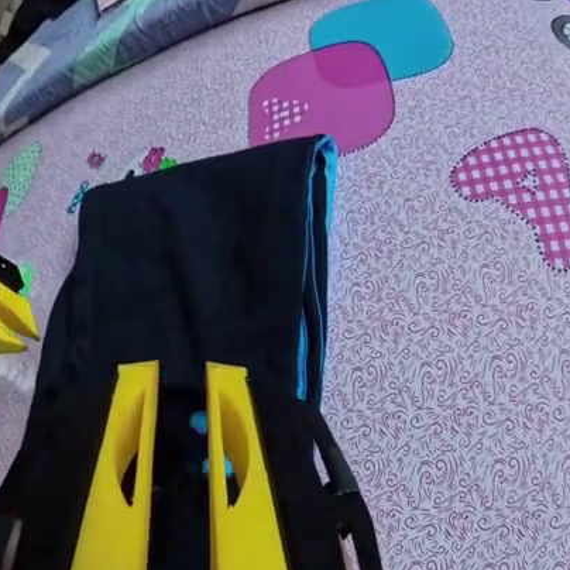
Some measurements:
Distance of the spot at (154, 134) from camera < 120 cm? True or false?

true

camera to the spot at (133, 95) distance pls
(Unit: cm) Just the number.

66.7

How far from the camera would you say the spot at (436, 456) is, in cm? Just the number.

28.9

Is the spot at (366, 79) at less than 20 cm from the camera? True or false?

false

